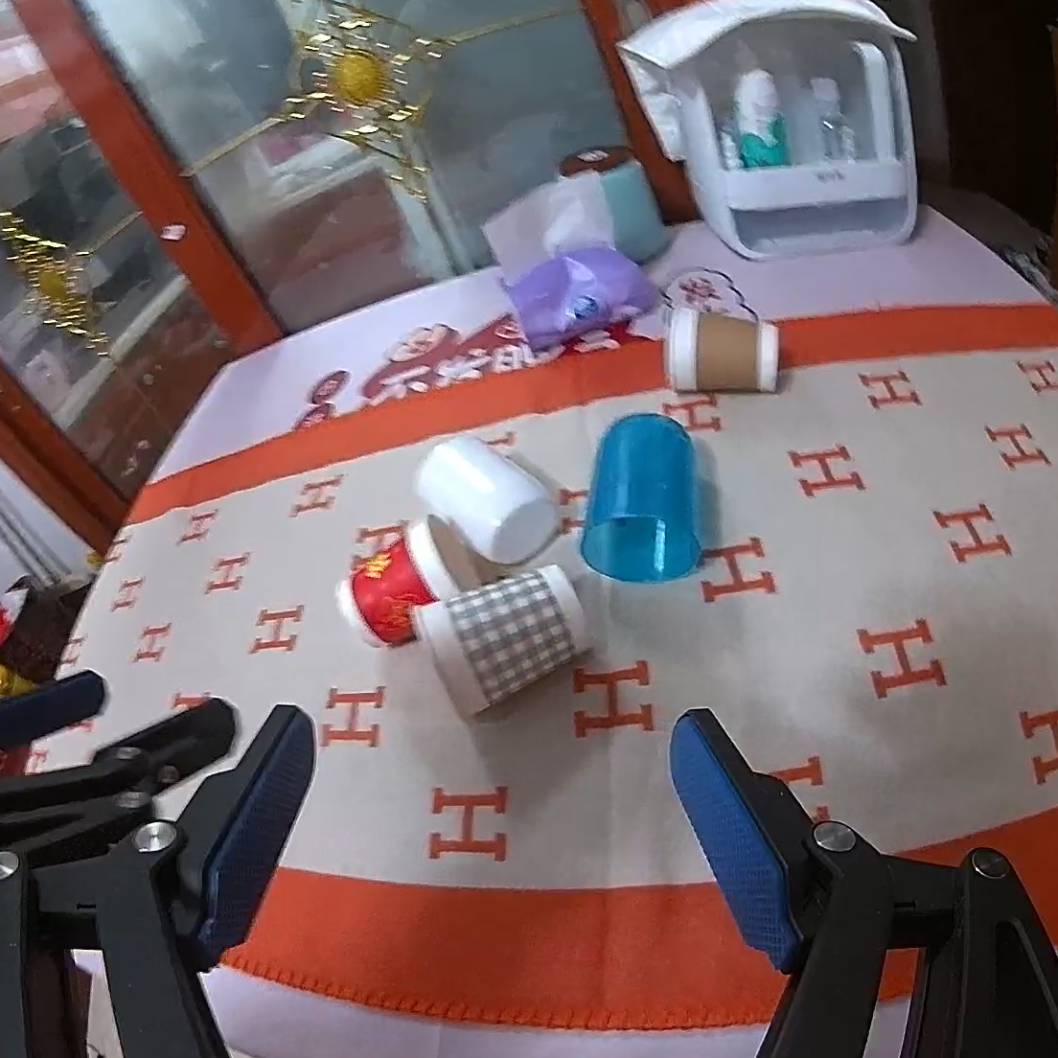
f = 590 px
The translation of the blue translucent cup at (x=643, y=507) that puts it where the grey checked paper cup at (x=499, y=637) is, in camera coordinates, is 8 cm to the left, 7 cm down and 2 cm back.
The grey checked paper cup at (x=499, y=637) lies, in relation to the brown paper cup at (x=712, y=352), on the left side of it in the image.
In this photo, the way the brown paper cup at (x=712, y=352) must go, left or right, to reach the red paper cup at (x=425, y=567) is left.
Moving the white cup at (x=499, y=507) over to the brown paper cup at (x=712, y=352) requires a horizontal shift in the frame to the right.
